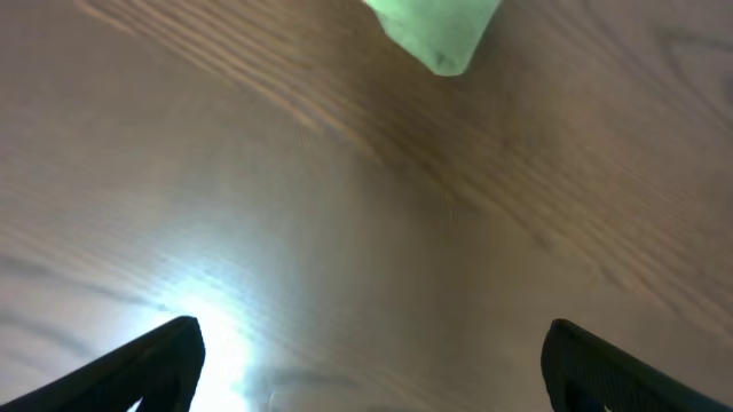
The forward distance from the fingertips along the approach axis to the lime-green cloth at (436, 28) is 11.7 in.
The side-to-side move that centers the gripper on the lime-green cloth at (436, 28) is 2.4 in to the right.
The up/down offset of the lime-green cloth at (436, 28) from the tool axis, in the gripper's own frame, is 2.8 in up.
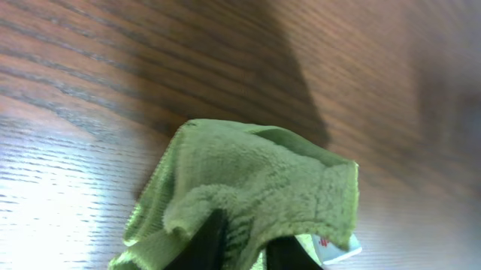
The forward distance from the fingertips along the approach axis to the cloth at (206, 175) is 1.4 in.
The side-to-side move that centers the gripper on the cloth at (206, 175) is 0.7 in to the left.
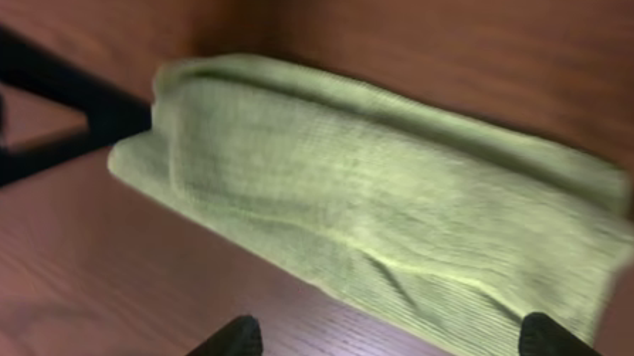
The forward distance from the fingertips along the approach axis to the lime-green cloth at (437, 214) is 6.0 in.
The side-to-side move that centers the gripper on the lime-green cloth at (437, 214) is 1.1 in to the right.
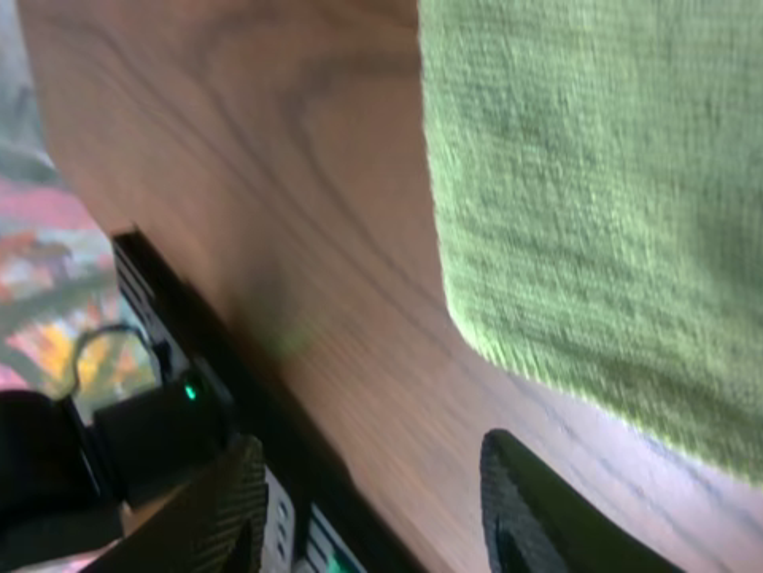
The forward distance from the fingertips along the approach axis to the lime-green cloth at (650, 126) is 1.6 in.
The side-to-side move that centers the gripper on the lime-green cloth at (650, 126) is 2.4 in to the right.
